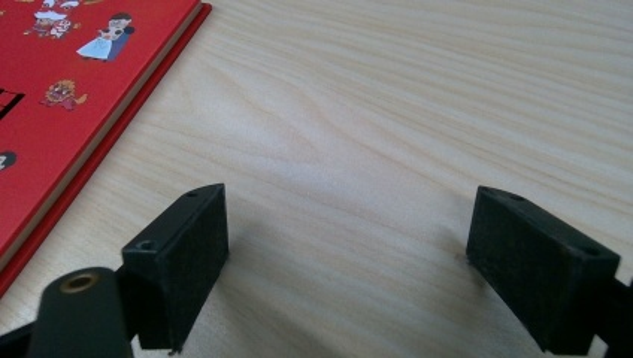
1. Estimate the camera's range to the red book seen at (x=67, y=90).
12 centimeters
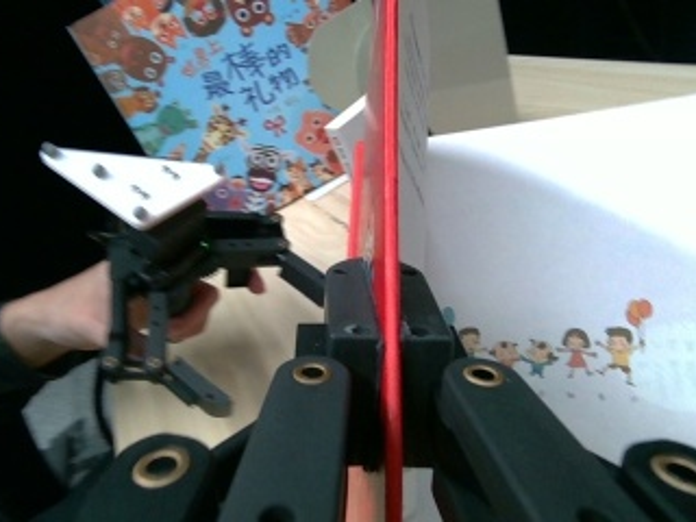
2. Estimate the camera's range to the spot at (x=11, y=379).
34 centimeters
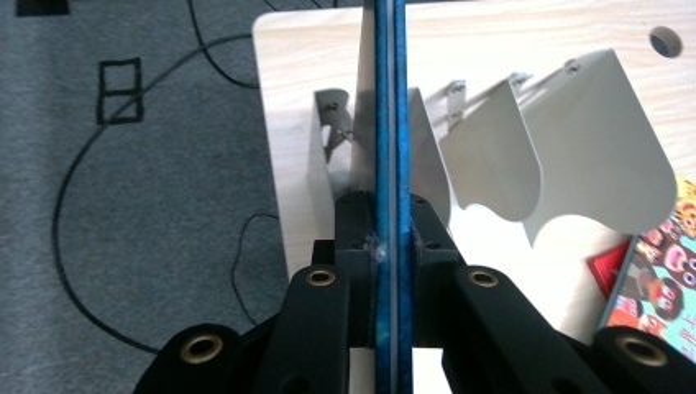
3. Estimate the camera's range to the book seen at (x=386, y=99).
9 centimeters
